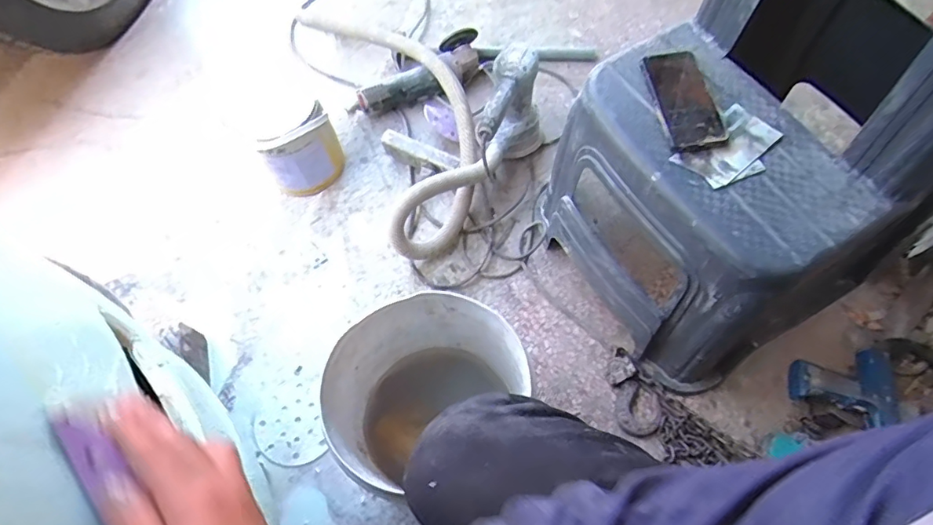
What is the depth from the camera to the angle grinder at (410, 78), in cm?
114.7
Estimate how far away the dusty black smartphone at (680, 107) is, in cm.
72.1
